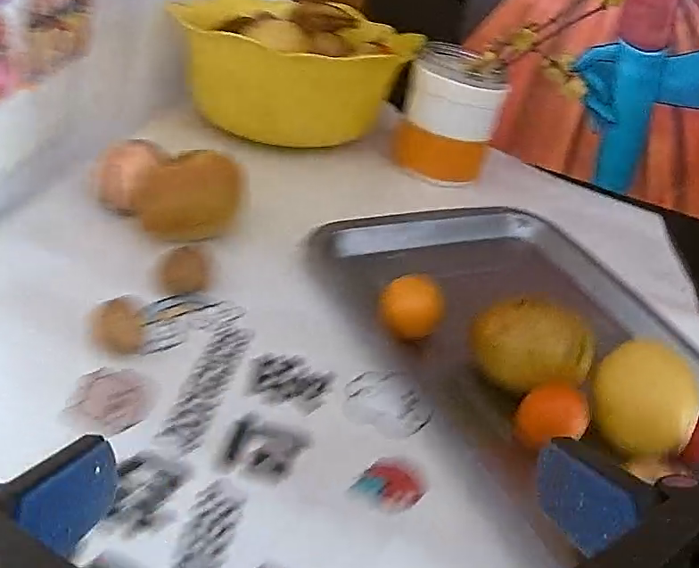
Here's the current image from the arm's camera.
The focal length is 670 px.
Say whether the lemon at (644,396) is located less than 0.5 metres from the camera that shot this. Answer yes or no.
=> yes
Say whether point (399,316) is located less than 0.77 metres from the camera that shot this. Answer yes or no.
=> yes
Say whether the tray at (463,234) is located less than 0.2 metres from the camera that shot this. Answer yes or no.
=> no
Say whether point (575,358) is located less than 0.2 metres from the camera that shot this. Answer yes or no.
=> no
